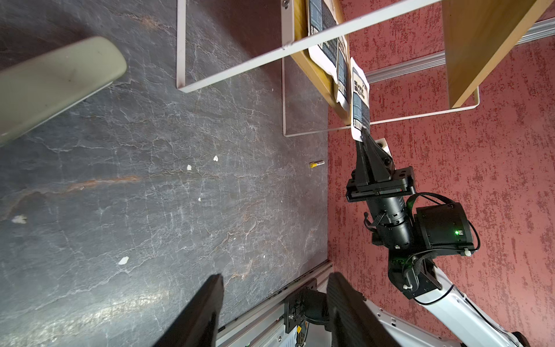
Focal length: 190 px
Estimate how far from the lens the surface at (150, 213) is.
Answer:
It's about 8.5 inches away.
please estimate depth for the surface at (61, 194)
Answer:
About 6.2 inches from the camera.
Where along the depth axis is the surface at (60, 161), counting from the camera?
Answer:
6.3 inches from the camera.
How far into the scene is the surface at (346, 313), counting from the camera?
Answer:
Around 2.8 inches.
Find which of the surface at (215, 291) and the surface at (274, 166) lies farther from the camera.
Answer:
The surface at (274, 166) is deeper.
